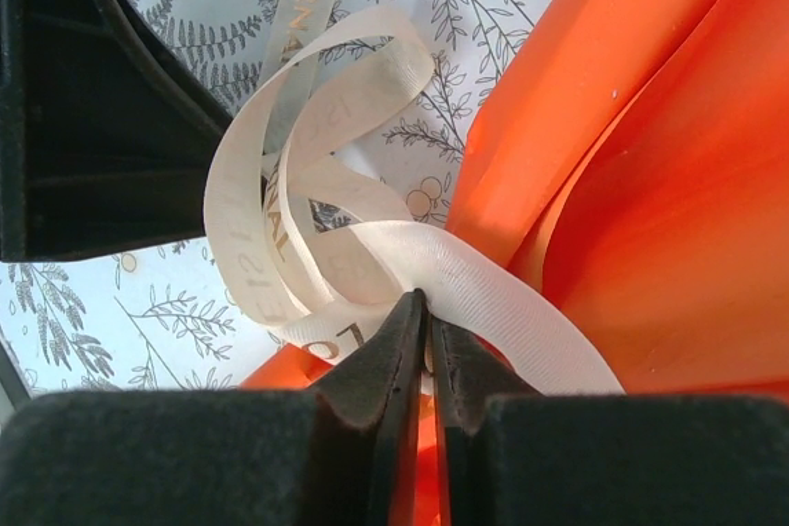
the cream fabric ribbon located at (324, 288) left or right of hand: Left.
